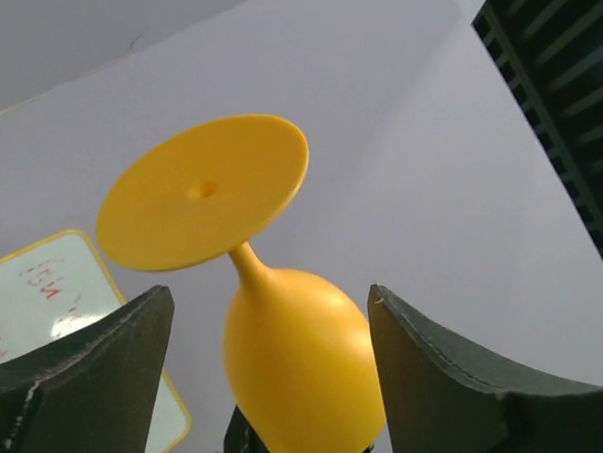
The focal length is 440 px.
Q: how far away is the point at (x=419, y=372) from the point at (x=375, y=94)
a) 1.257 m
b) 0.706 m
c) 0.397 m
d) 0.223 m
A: b
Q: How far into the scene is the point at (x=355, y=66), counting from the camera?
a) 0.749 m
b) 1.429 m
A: a
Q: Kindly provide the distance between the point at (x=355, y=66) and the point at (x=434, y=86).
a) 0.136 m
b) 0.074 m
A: a
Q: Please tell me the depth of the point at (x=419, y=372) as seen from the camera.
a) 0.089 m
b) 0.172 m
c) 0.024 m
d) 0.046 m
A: a
